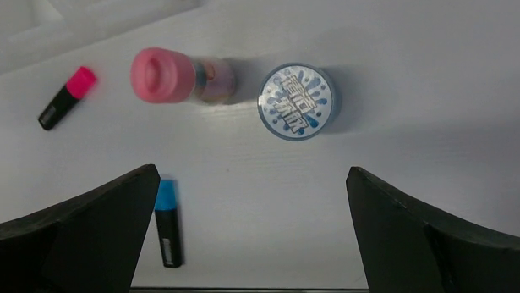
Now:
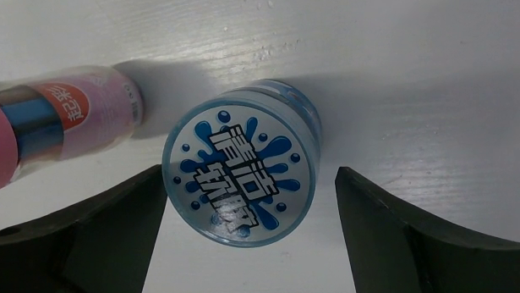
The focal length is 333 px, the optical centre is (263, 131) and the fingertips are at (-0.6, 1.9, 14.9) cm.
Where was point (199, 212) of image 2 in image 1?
[277, 124]
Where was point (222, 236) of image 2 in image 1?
[289, 136]
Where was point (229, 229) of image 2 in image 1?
[293, 131]
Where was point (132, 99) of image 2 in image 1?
[231, 76]
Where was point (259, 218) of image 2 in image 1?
[308, 122]
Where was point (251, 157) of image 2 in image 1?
[302, 90]
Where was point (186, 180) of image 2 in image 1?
[270, 108]
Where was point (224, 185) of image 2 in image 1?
[289, 108]
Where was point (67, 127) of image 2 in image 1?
[208, 79]
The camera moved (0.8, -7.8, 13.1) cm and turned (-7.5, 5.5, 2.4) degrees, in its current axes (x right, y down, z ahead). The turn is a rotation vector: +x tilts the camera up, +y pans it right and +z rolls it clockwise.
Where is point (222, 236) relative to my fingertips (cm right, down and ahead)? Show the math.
Same point in image 1: (289, 136)
Lens distortion: small
Corrected for the turn = (289, 136) rotated by (7.5, -5.5, -2.4) degrees = (256, 92)
Disparity in y = 92 - 236 = -144 px
Pixels from centre = 92 - 131 = -39 px
Depth = (focal length * move down - pixels from centre * move ahead) / disparity = (333 * (-7.8) - (-39) * 13.1) / (-144) = (-2597.4 - (-510.9)) / (-144) = -2086.5 / (-144) = 14.5 cm
Right of the camera = (x - centre x) * depth / focal length = (222 - 263) * 14.5 / 333 = -1.8 cm
Down from the camera = (y - centre y) * depth / focal length = (236 - 131) * 14.5 / 333 = 4.6 cm
From the fingertips = (right, down, depth) - fingertips = (-1.8, 4.6, 14.5) - (-0.6, 1.9, 14.9) = (-1.2, 2.7, -0.4) cm
Between the fingers? maybe
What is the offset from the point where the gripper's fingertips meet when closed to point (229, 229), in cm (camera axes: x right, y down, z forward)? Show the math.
Same point in image 1: (293, 131)
Lens distortion: small
Corrected for the turn = (293, 131) rotated by (7.5, -5.5, -2.4) degrees = (260, 87)
Disparity in y = 87 - 229 = -142 px
Pixels from centre = 87 - 131 = -44 px
Depth = (focal length * move down - pixels from centre * move ahead) / disparity = (333 * (-7.8) - (-44) * 13.1) / (-142) = (-2597.4 - (-576.4)) / (-142) = -2021 / (-142) = 14.2 cm
Right of the camera = (x - centre x) * depth / focal length = (229 - 263) * 14.2 / 333 = -1.4 cm
Down from the camera = (y - centre y) * depth / focal length = (229 - 131) * 14.2 / 333 = 4.2 cm
From the fingertips = (right, down, depth) - fingertips = (-1.4, 4.2, 14.2) - (-0.6, 1.9, 14.9) = (-0.8, 2.3, -0.7) cm
Between the fingers? yes
